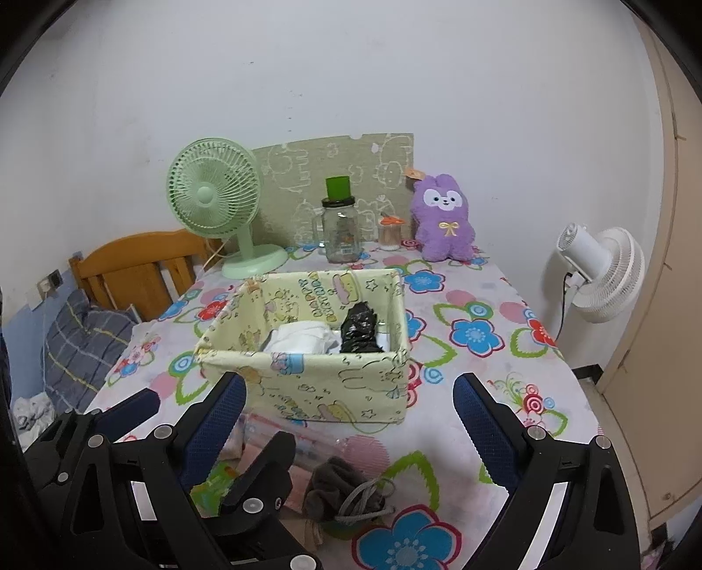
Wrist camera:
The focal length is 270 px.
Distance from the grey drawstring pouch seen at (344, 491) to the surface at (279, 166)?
Approx. 695 mm.
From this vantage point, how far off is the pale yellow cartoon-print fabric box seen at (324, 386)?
Approx. 222 mm.
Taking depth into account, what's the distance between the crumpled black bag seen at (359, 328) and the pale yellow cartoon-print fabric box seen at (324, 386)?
Approx. 105 mm.
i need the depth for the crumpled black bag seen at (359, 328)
Approx. 313 mm.
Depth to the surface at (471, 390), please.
Approx. 98 mm.
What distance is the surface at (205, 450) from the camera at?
Approx. 74 mm.
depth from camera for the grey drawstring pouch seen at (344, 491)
Approx. 160 mm.
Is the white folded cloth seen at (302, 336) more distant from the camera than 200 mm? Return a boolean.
True
